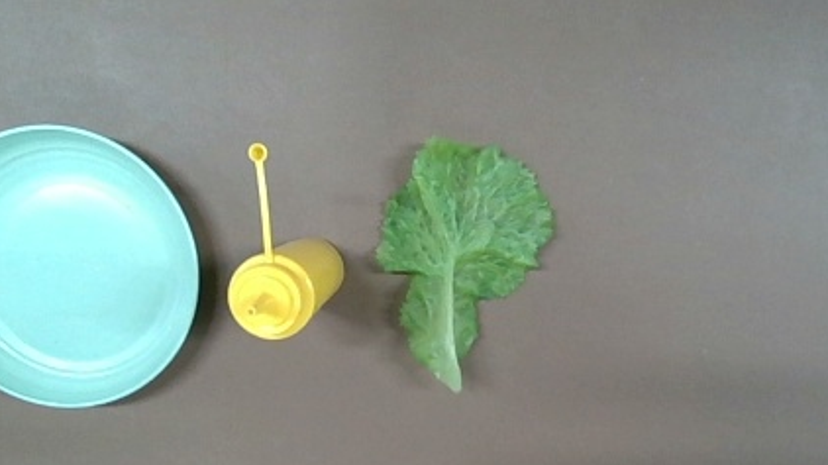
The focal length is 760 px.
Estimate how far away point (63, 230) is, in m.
0.542
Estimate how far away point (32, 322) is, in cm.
55.3
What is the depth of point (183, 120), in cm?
53.4
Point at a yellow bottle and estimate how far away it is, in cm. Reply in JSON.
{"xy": [277, 291], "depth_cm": 40.3}
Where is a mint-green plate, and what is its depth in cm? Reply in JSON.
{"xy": [59, 271], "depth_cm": 54.8}
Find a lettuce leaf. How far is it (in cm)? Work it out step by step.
Location: (467, 226)
Edges: (404, 327), (509, 157)
Size in the image = √((509 − 404)² + (327 − 157)²) = 200 px
Physical size ≈ 14.1 cm
Distance from the camera = focal length × physical size / size in the image = 760 × 14.1 / 200 = 53.6 cm
